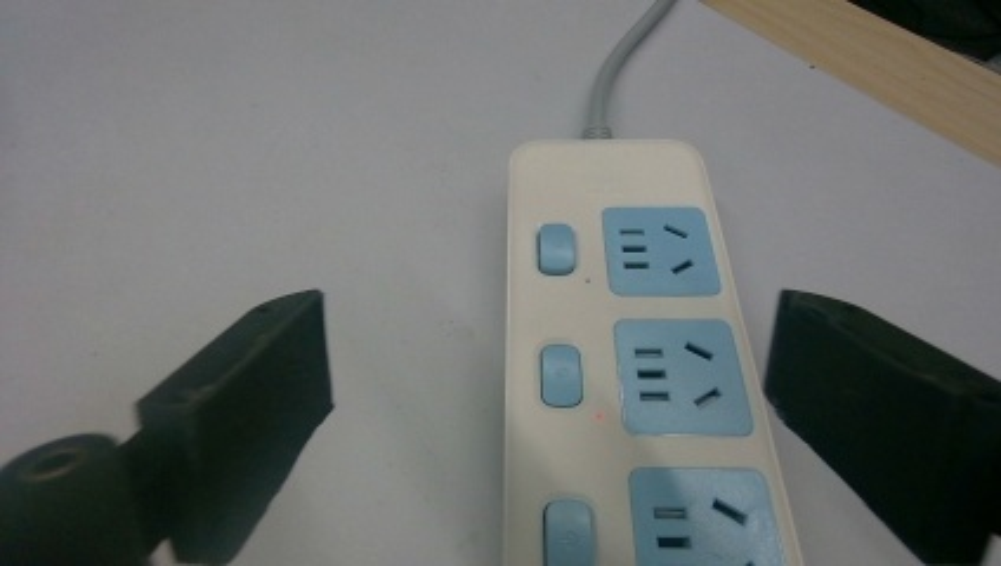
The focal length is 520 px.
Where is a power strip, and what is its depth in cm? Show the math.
Position in the image: (626, 354)
Endpoints: (508, 353), (749, 353)
Apparent span = 749 - 508 = 241 px
Actual span ≈ 6.8 cm
Distance = focal length × actual span / apparent span = 520 × 6.8 / 241 = 14.7 cm
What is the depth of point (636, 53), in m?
0.259
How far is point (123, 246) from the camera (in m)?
0.209
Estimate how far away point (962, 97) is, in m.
0.254
